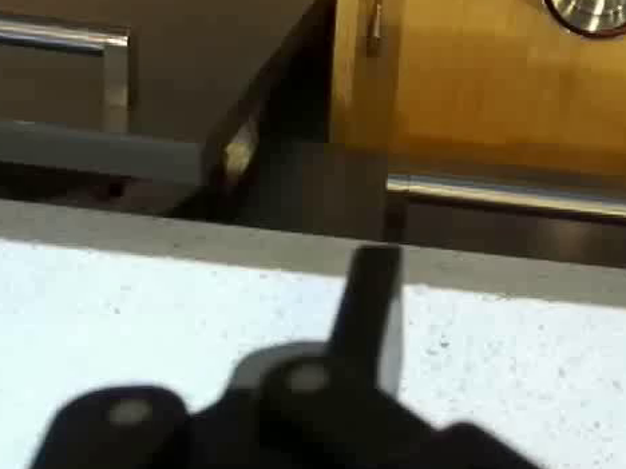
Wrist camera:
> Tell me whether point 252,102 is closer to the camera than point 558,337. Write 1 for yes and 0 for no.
0
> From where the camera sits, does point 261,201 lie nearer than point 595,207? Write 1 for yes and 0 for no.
0
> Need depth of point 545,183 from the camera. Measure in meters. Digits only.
0.455
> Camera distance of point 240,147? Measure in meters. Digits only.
0.492
